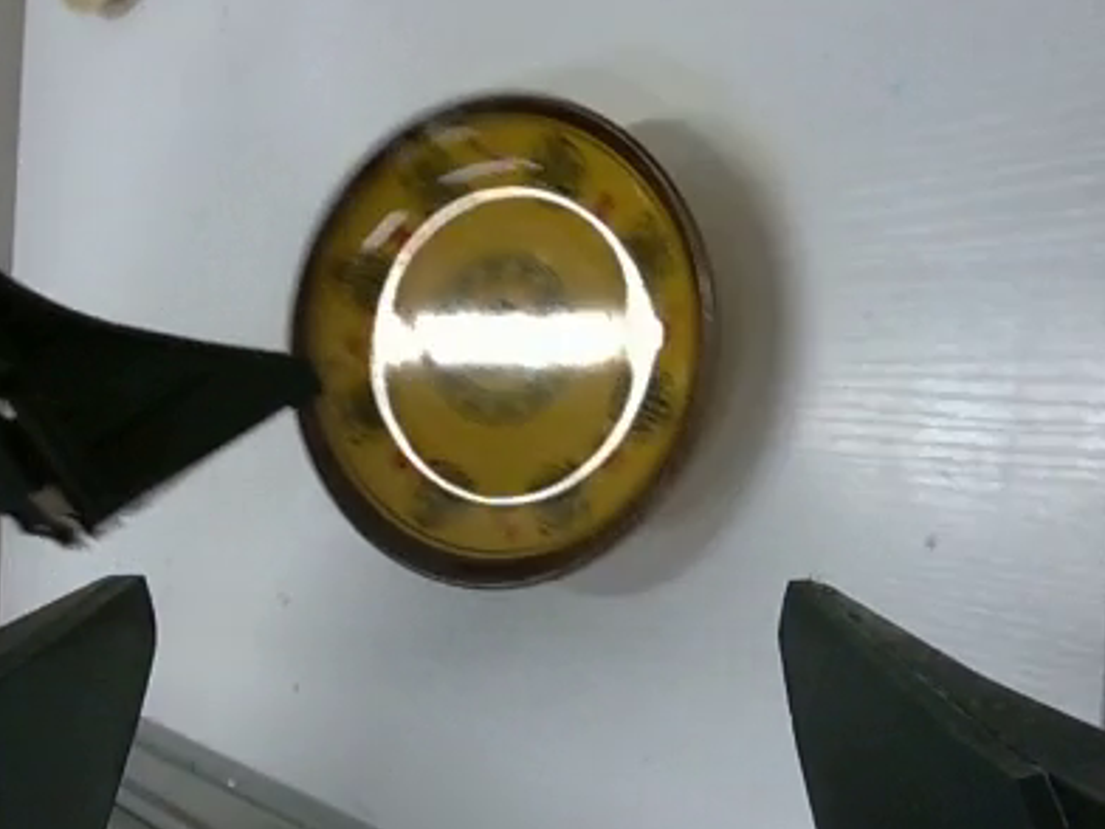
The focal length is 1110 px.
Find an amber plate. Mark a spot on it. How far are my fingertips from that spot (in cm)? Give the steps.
Where the fingertips would meet: pixel (460, 602), depth ~ 14.9 cm
Amber plate: pixel (500, 314), depth ~ 35.4 cm
Forward = object depth - fingertip depth = 35.4 - 14.9 = 20.5 cm
Right of the fingertips ~ 0.5 cm
Down from the fingertips ~ -6.6 cm
Distance = sqrt(forward**2 + right**2 + down**2) = sqrt(20.5**2 + 0.5**2 + (-6.6)**2) = 21.5 cm
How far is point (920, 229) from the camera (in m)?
0.283
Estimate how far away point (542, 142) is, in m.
0.337
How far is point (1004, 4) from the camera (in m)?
0.269
